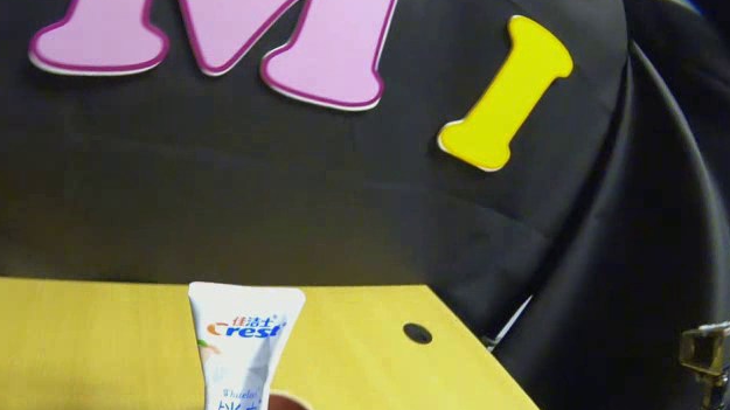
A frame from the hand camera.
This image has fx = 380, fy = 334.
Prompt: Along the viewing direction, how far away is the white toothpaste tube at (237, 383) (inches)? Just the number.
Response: 4.3

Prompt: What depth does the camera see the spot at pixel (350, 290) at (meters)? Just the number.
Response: 0.655

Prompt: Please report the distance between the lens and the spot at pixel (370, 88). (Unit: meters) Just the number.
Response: 0.428

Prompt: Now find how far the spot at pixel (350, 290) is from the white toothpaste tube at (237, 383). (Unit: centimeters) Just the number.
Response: 55.5

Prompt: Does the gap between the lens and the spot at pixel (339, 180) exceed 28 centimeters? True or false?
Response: True

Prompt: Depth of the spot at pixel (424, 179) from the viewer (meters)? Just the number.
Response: 0.567

